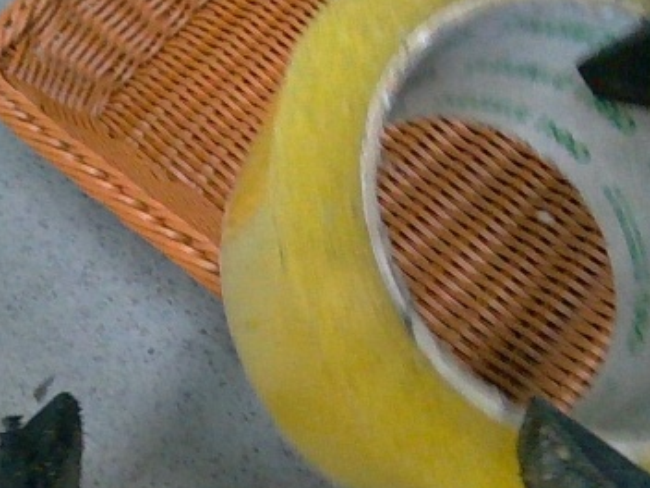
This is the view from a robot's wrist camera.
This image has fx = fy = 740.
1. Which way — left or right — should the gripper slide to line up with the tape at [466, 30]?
Right
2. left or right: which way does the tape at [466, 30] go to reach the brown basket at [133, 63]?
Left
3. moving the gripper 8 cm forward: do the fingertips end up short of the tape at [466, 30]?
No
